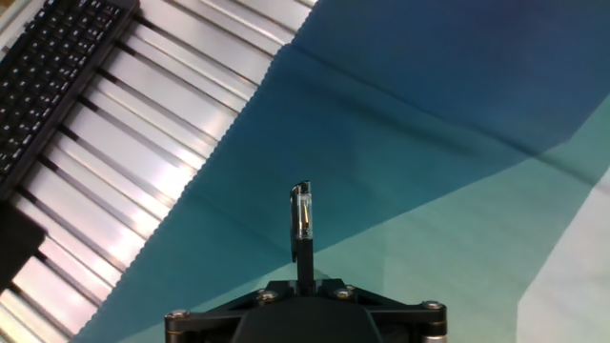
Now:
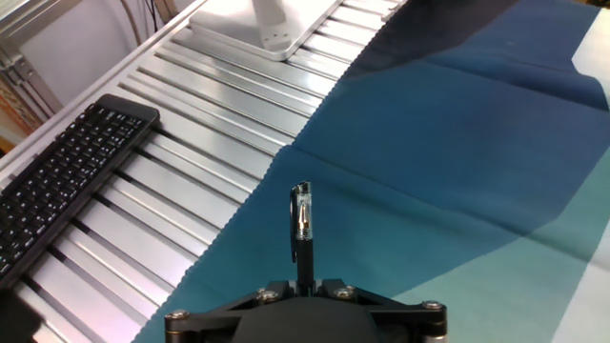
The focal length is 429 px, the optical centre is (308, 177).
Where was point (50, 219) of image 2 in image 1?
[35, 128]
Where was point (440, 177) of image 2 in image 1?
[453, 88]
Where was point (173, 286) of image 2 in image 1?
[173, 200]
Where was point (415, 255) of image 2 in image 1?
[418, 175]
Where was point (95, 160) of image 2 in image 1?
[74, 59]
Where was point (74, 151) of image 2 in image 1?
[49, 47]
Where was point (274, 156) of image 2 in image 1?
[271, 57]
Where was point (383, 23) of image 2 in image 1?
out of view
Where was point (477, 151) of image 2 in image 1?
[495, 58]
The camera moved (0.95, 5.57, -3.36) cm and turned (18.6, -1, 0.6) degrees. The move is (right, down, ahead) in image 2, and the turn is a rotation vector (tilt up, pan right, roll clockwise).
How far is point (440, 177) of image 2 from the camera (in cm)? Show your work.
Same point in image 1: (453, 88)
Lens distortion: small
Corrected for the turn = (453, 88) rotated by (-18.6, 1, -0.6) degrees = (459, 227)
Shift in y = 227 - 177 = 50 px
Pixels from centre = 227 - 177 = 50 px
Depth = (focal length * move down - pixels from centre * move ahead) / shift = (429 * 5.57 - 50 * (-3.36)) / 50 = (2389.53 - (-168)) / 50 = 2557.53 / 50 = 51.2 cm
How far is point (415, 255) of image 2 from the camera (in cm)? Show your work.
Same point in image 1: (418, 175)
Lens distortion: small
Corrected for the turn = (418, 175) rotated by (-18.6, 1, -0.6) degrees = (433, 318)
Shift in y = 318 - 255 = 63 px
Pixels from centre = 318 - 177 = 141 px
Depth = (focal length * move down - pixels from centre * move ahead) / shift = (429 * 5.57 - 141 * (-3.36)) / 63 = (2389.53 - (-473.76)) / 63 = 2863.29 / 63 = 45.4 cm
